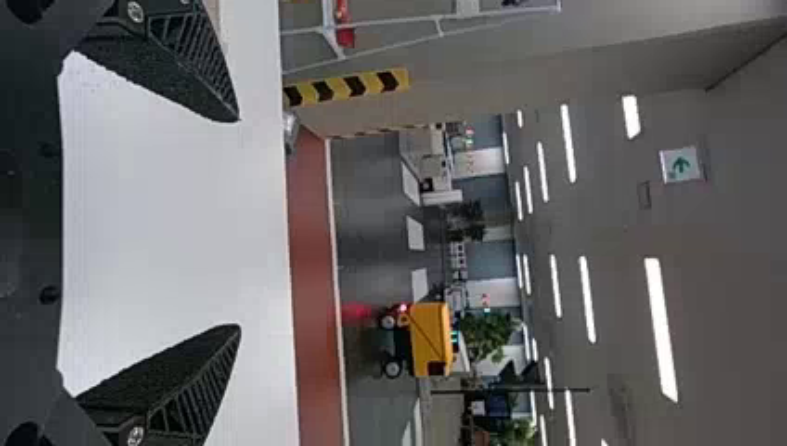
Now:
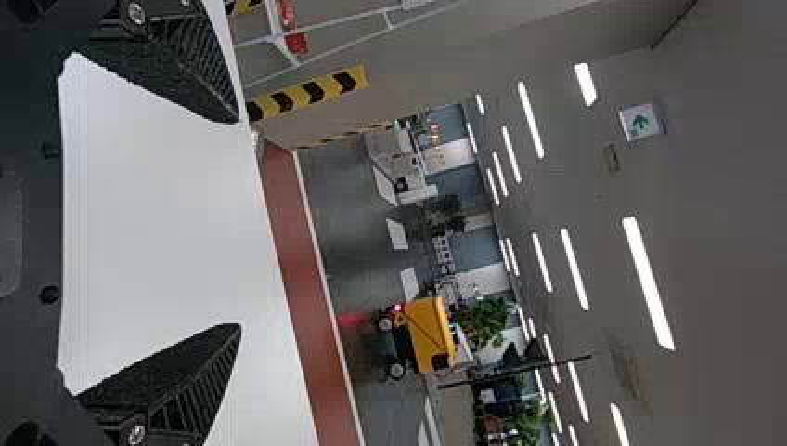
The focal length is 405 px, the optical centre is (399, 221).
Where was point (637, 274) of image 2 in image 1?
[651, 317]
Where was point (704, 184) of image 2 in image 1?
[738, 241]
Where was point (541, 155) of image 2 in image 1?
[572, 179]
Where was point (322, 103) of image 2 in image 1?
[362, 97]
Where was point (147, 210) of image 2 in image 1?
[167, 225]
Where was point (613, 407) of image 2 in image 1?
[603, 443]
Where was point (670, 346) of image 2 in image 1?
[674, 398]
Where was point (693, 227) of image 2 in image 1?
[718, 282]
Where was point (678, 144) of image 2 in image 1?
[717, 194]
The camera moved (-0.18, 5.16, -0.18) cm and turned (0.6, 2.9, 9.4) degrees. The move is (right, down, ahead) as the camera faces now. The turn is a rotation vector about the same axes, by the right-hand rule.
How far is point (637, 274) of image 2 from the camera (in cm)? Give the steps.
Match in image 1: (651, 317)
Lens distortion: small
Without the rotation = (651, 317) rotated by (-0.6, -2.9, -9.4) degrees = (636, 279)
Disparity in y = 279 - 274 = 5 px, too small to triangulate
Depth ~ 402.4 cm
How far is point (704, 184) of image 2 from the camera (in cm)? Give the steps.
Match in image 1: (738, 241)
Lens distortion: small
Without the rotation = (738, 241) rotated by (-0.6, -2.9, -9.4) degrees = (704, 193)
Disparity in y = 193 - 184 = 9 px, too small to triangulate
Depth ~ 260.6 cm
